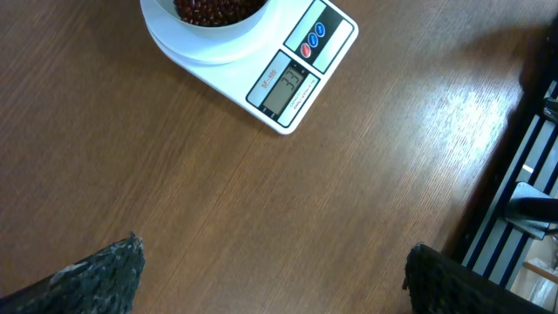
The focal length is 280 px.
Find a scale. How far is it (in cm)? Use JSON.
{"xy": [270, 66], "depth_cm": 30.5}
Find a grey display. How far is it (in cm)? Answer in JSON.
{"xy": [285, 87], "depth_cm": 30.7}
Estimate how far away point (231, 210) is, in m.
0.313
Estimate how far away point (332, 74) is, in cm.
32.9
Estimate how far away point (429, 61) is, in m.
0.337
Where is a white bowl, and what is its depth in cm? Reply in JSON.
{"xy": [233, 30], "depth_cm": 25.1}
